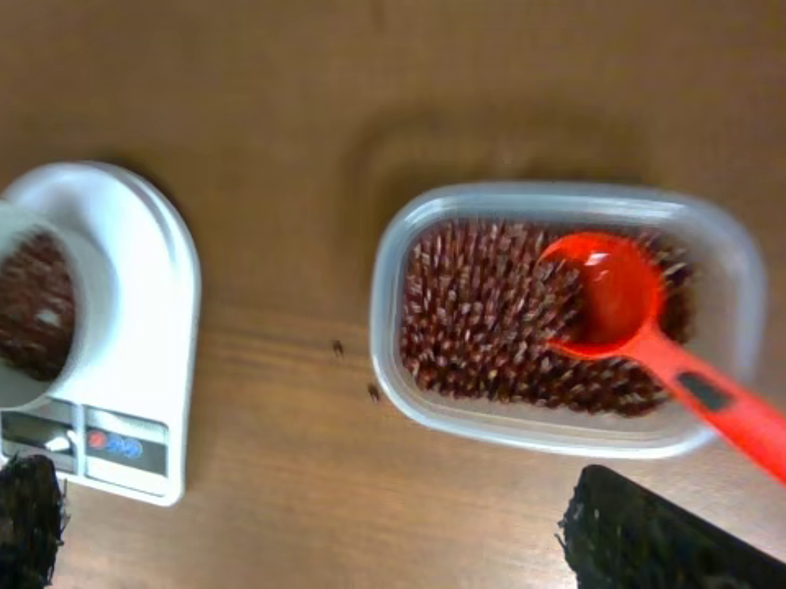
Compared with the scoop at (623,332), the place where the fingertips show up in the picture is lower.
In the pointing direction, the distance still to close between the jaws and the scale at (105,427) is 222 millimeters.
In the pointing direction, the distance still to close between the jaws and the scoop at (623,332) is 149 millimeters.
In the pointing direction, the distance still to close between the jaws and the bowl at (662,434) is 118 millimeters.
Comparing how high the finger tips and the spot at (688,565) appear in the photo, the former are higher.
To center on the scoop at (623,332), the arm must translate right.
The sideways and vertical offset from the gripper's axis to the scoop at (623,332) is 142 millimeters right and 50 millimeters down.
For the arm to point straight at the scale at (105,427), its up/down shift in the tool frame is 166 millimeters down.
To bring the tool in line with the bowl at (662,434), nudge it right.
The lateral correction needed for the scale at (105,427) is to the left.
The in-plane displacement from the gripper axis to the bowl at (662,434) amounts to 152 millimeters right and 84 millimeters down.
